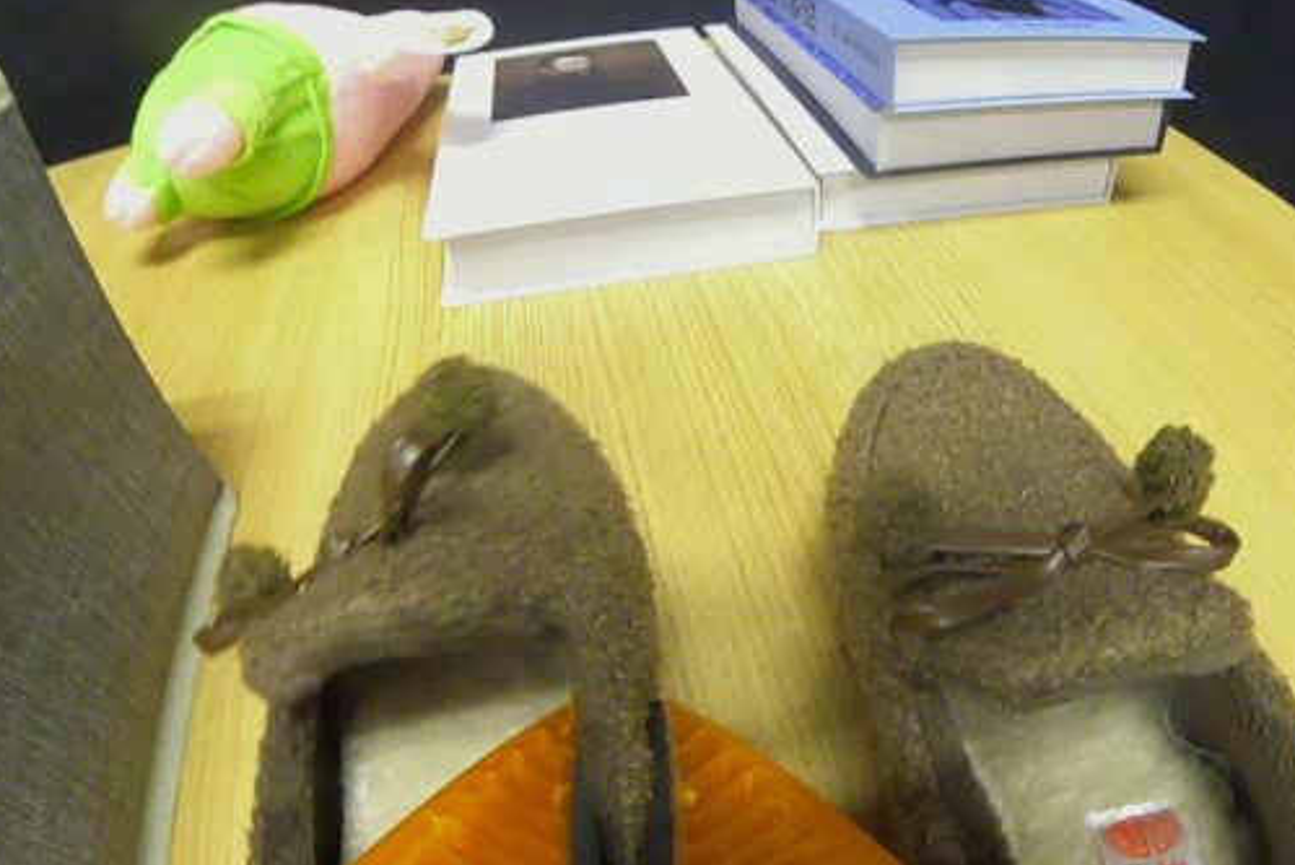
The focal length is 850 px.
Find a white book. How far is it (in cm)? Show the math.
Pixel: (624, 172)
Opposite edges: (432, 184), (782, 135)
Span in the image = sqrt((782 - 432)**2 + (184 - 135)**2) = 353 px
Physical span ~ 16.2 cm
Depth = focal length * physical span / span in the image = 850 * 16.2 / 353 = 39.0 cm
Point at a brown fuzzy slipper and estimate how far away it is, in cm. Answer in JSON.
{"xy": [463, 619], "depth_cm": 13.2}
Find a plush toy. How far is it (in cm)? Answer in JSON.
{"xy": [289, 87], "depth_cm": 35.6}
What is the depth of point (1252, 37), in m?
0.610
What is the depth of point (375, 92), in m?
0.396
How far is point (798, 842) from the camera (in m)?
0.091
